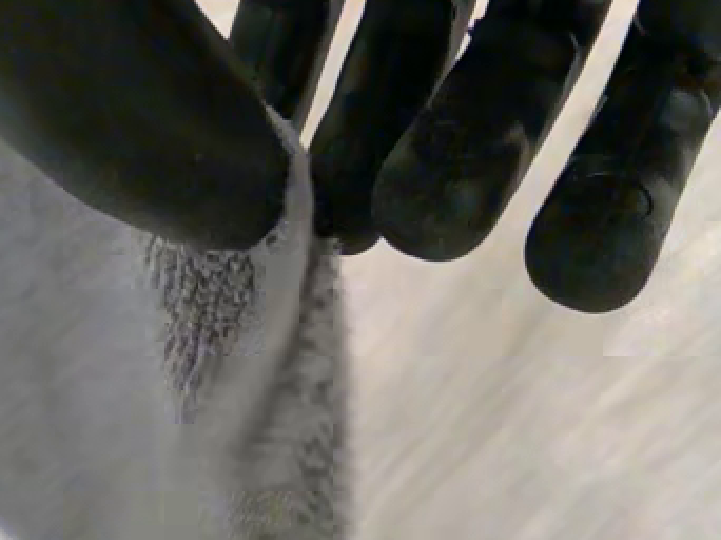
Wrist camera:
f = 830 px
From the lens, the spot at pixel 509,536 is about 54 centimetres away.
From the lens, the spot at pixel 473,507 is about 55 centimetres away.
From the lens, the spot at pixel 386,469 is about 59 centimetres away.
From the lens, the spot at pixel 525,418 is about 55 centimetres away.
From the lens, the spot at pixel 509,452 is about 55 centimetres away.
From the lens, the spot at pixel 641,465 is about 51 centimetres away.
